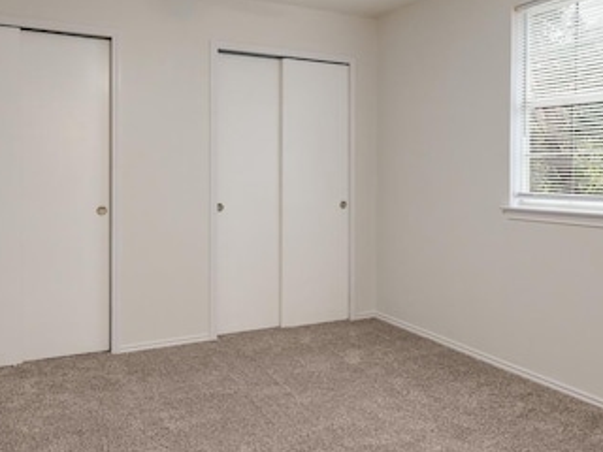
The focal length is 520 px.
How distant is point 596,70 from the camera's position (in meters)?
2.90

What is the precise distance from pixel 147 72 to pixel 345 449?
2.55 metres

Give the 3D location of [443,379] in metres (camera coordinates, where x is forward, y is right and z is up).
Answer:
(3.21, 0.81, -0.88)

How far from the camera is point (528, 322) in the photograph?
10.7 feet

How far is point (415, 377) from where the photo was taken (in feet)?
10.6

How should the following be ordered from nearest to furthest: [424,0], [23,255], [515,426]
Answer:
1. [515,426]
2. [23,255]
3. [424,0]

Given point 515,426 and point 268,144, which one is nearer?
point 515,426

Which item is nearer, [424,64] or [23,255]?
[23,255]

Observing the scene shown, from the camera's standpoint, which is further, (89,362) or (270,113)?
(270,113)

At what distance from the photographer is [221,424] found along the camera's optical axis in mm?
2553

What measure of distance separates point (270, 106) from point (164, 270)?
1.46 meters

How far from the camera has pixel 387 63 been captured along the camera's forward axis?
425 cm

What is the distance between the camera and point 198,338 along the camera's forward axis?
3.74 meters

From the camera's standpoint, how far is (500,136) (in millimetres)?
3348

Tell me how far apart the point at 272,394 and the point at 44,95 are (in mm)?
2265

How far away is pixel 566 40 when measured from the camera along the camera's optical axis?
3.03 metres

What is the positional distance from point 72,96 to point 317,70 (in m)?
1.87

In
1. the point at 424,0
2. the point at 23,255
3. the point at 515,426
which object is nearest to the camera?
the point at 515,426

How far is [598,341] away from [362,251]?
1.90 meters

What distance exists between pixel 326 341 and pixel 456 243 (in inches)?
44.7

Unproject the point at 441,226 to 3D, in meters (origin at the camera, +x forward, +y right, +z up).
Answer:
(3.84, 0.98, 0.01)

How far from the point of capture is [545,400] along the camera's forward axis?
9.75 ft

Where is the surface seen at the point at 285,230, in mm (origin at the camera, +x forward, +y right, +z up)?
(4101, -140, -24)
